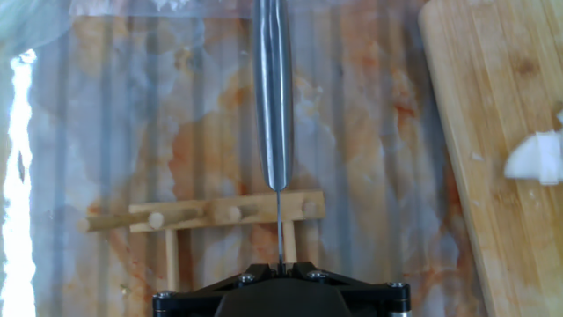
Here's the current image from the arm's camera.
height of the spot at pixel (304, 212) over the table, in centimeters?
1.6 cm

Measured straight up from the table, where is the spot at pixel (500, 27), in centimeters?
1.6 cm

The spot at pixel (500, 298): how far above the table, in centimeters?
1.7 cm

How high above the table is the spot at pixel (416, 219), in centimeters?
0.0 cm

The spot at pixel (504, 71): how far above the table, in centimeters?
1.7 cm

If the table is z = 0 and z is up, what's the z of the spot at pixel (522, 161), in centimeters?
2.4 cm

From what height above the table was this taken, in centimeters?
32.9 cm

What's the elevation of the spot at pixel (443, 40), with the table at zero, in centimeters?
1.5 cm

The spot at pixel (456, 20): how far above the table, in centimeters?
1.6 cm

